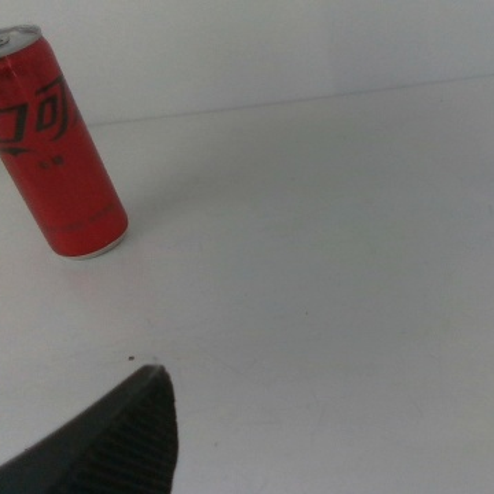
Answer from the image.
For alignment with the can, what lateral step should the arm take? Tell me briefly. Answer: It comes to 18.6 cm left.
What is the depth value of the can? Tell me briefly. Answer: The can sits about 38.3 cm away.
